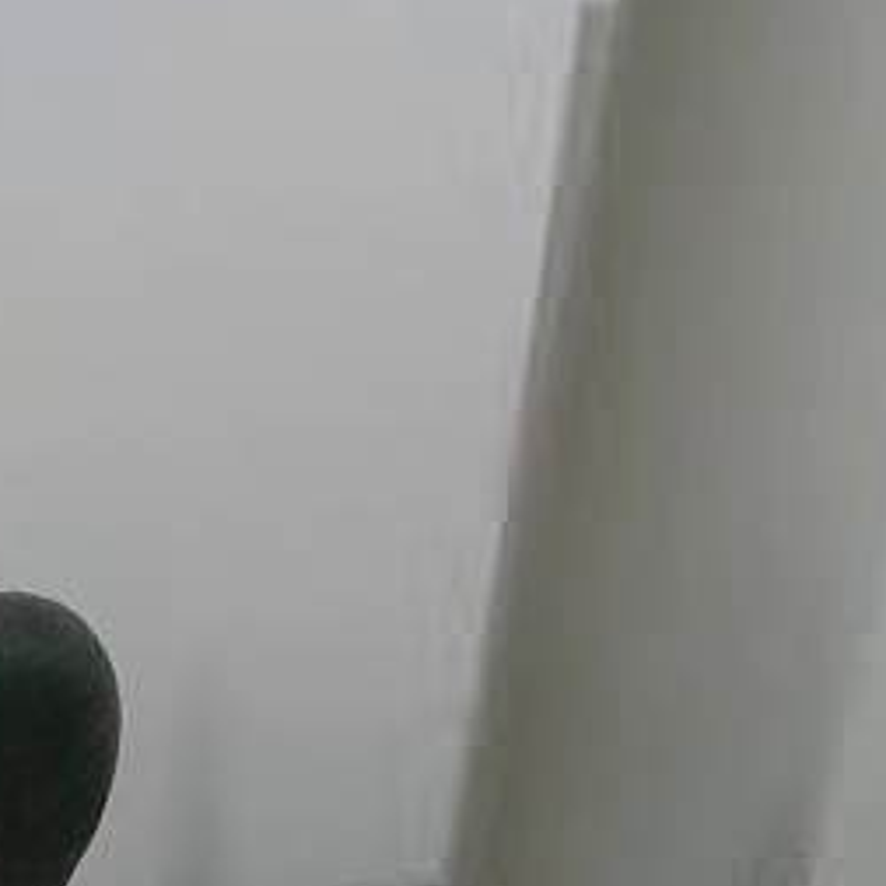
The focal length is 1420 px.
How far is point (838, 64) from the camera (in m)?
0.075
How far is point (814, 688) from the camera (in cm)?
8.0
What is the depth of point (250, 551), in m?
0.627
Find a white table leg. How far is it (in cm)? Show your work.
Position in the image: (677, 614)
Edges: (507, 538), (871, 613)
Span in pixels = √((871 - 507)² + (613 - 538)²) = 372 px
True span ≈ 2.1 cm
Depth = focal length × true span / span in pixels = 1420 × 2.1 / 372 = 8.0 cm
